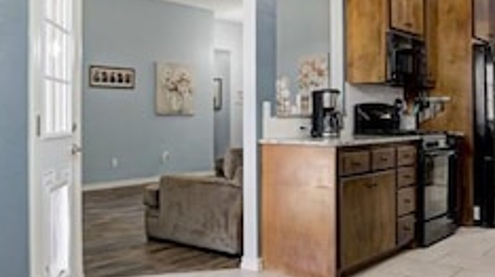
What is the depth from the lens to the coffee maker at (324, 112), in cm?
425.0
